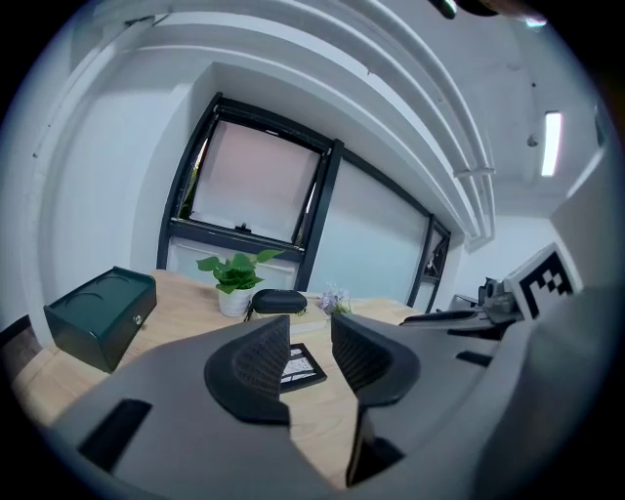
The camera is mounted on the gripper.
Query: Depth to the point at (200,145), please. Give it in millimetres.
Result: 636
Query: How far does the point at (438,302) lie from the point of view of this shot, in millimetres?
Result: 2049
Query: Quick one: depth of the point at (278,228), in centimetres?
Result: 108.1
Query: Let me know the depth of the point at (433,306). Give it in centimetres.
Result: 211.3
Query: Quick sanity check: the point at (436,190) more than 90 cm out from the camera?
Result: Yes
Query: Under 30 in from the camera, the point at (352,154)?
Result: No
